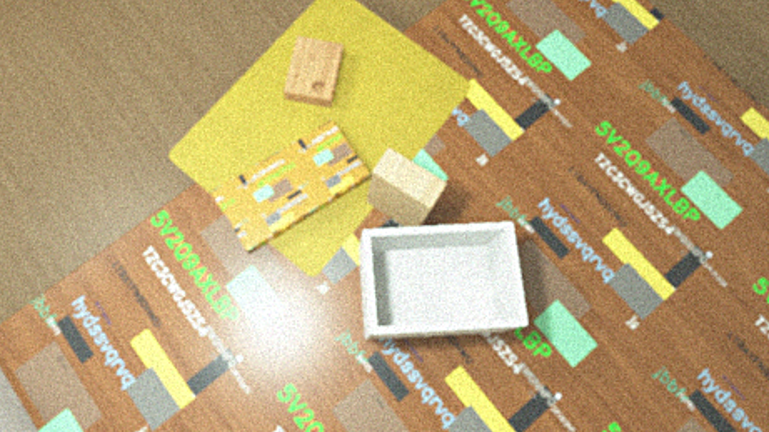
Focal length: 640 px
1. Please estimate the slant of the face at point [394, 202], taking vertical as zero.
0°.
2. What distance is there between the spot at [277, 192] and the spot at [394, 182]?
17.8 centimetres.
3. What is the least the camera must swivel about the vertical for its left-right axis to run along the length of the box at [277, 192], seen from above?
34°.
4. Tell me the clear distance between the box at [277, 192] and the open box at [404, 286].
7.0 centimetres.
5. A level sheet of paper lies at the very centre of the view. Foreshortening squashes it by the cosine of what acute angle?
14°.
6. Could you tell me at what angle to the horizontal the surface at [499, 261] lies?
90°.
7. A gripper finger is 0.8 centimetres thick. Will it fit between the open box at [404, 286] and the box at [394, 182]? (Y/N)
Y.
